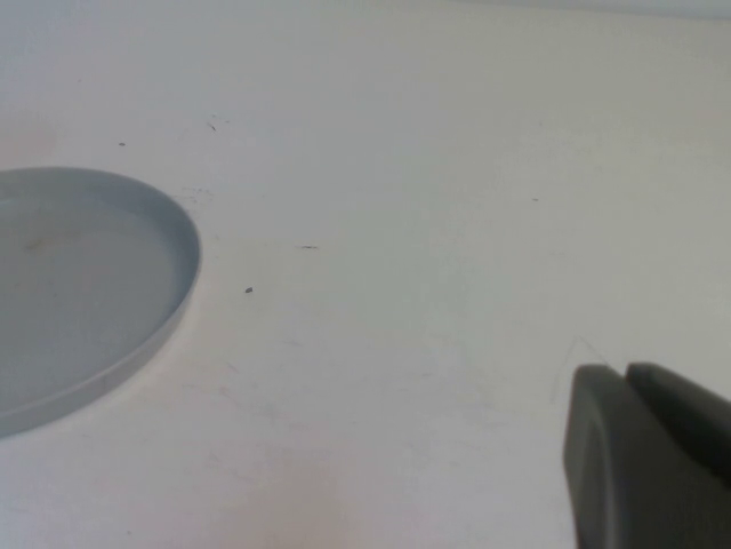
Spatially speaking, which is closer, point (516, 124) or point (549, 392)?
point (549, 392)

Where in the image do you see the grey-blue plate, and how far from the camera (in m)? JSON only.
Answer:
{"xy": [69, 287], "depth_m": 0.326}

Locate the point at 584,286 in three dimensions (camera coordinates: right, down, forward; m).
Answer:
(0.115, 0.002, 0.348)

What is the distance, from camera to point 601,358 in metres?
0.310

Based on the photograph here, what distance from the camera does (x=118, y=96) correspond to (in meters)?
0.477

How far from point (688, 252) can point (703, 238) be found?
1.8cm

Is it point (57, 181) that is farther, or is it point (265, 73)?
point (265, 73)

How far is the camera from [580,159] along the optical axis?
1.462 feet

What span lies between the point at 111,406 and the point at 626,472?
23.6 centimetres

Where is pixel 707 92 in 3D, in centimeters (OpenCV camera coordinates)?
(27.1, -14.6, 53.4)

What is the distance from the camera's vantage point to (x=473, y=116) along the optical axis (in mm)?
483

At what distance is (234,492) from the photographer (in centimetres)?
25.0

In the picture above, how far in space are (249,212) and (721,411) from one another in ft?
1.021

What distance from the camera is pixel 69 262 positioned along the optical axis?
340mm

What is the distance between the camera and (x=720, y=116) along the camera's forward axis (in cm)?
50.3

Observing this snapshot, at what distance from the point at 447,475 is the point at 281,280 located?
0.130m

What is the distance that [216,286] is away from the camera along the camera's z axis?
13.15 inches

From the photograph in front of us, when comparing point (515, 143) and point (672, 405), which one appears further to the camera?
point (515, 143)
